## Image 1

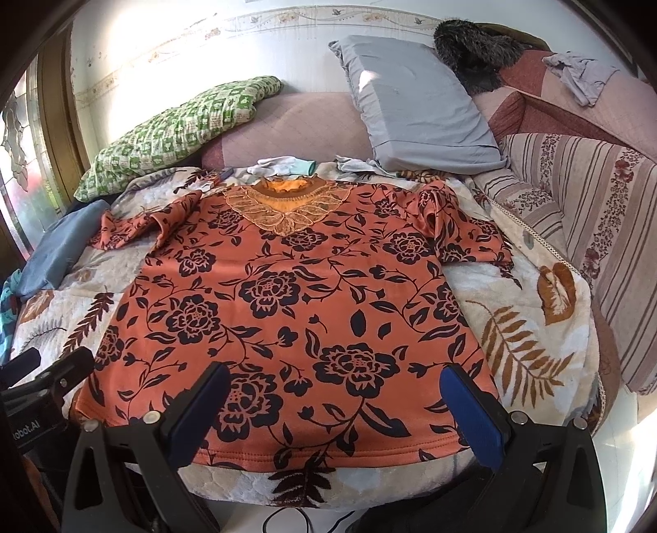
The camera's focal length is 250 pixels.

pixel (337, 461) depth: 18 centimeters
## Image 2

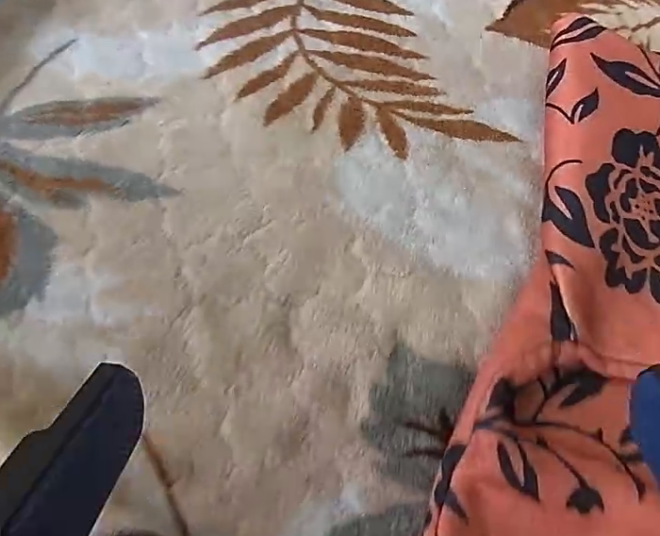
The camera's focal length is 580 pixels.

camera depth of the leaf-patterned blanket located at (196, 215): 21 centimeters
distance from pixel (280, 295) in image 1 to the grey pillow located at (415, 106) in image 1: 57 centimeters
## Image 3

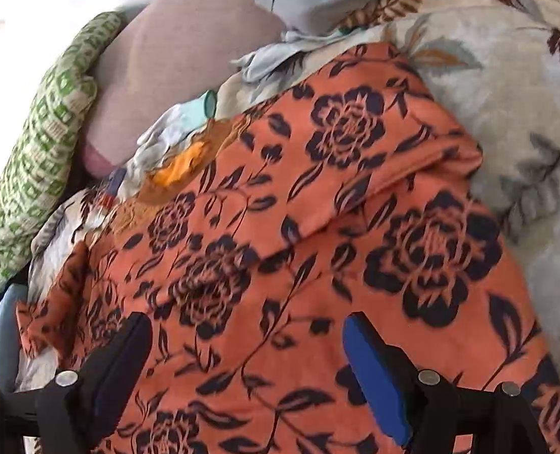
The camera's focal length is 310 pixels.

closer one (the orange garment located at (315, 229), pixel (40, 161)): the orange garment located at (315, 229)
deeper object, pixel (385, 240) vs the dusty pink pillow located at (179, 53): the dusty pink pillow located at (179, 53)
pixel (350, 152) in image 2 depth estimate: 23 centimeters
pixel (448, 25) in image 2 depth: 27 centimeters
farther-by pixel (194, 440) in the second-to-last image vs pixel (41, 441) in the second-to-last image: 9 centimeters
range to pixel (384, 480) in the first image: 18 centimeters
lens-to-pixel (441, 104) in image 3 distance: 19 centimeters
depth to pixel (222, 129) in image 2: 23 centimeters
